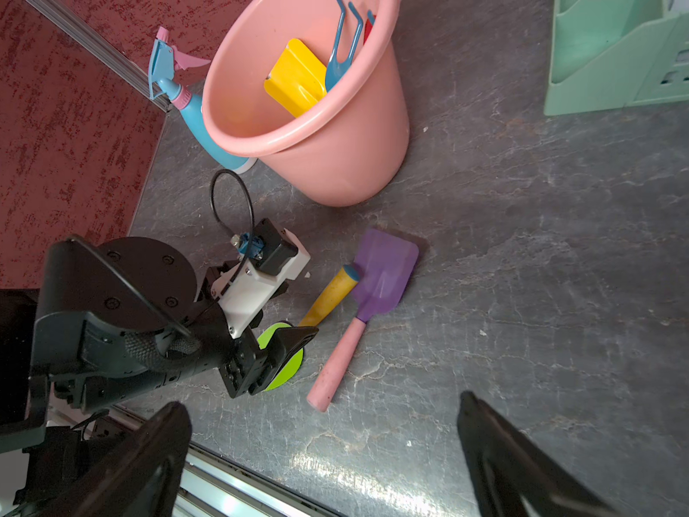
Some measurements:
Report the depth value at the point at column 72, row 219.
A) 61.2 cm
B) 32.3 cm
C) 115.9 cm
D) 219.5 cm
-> A) 61.2 cm
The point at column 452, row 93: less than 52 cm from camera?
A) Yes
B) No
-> A) Yes
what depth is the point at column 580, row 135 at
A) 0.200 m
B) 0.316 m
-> B) 0.316 m
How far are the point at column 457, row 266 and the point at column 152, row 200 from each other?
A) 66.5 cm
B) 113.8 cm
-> A) 66.5 cm
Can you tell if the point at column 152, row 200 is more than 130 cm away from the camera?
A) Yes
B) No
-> B) No
